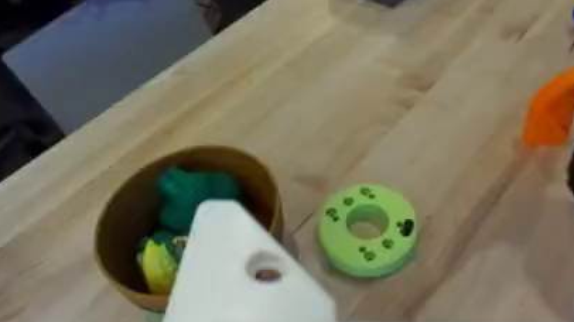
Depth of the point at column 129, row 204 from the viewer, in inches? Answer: 16.5 inches.
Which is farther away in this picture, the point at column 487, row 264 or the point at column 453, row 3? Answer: The point at column 453, row 3.
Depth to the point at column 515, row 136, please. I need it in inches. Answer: 20.3 inches.
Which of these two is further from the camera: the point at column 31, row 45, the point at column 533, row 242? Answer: The point at column 31, row 45.
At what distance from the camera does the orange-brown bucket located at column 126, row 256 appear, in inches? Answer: 16.2 inches.
